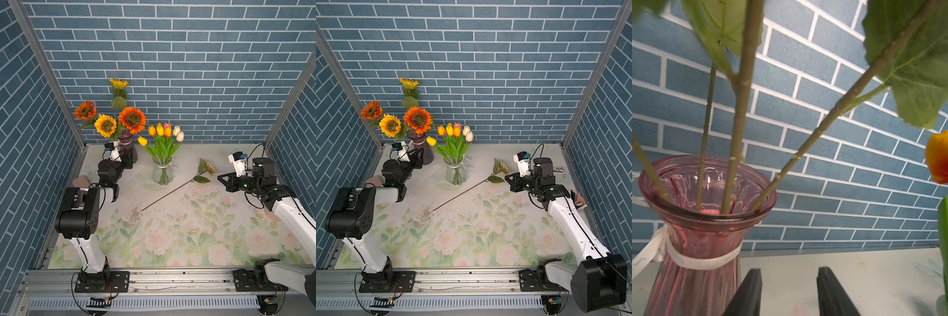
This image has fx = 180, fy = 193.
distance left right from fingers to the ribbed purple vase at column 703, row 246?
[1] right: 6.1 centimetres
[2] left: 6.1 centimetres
[2]

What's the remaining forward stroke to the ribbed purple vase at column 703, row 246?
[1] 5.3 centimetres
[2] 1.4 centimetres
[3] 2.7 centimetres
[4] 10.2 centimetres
[3]

